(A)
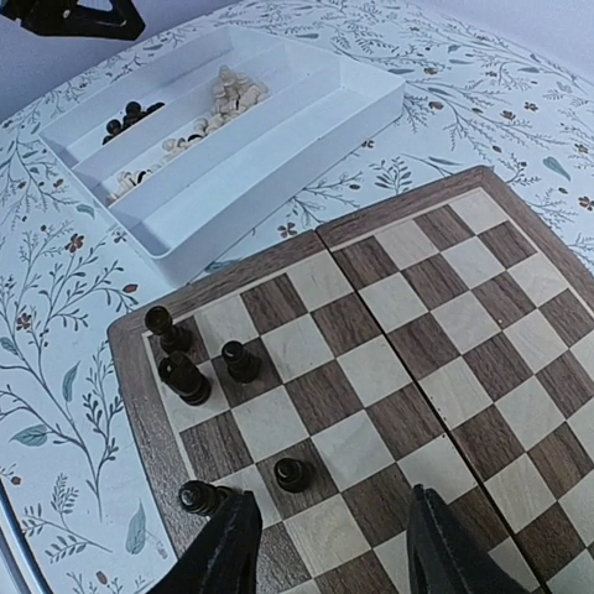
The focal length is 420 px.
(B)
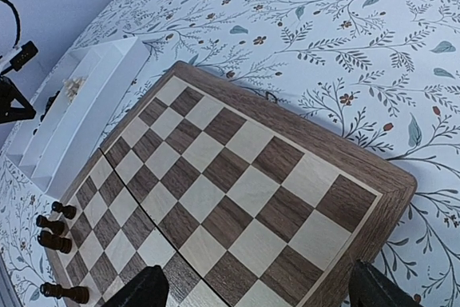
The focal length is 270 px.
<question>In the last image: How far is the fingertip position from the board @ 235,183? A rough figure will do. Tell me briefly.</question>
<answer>Something like 4 inches.</answer>
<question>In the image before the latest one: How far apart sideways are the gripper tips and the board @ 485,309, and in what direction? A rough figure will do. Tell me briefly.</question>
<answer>Roughly 4 inches to the right.</answer>
